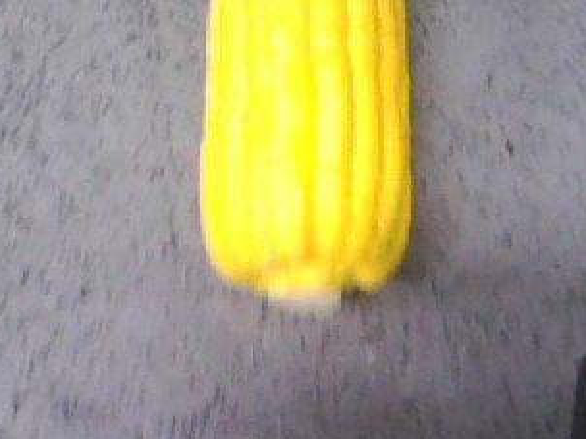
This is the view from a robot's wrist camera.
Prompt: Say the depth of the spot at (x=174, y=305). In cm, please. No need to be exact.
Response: 25 cm

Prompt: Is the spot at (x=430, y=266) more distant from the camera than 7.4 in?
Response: yes

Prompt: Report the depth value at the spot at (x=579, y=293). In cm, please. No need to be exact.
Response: 26 cm

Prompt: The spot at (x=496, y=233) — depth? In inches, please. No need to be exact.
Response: 10 in

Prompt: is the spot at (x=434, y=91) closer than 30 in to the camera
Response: yes

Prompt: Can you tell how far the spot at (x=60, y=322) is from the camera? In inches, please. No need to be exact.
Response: 10 in

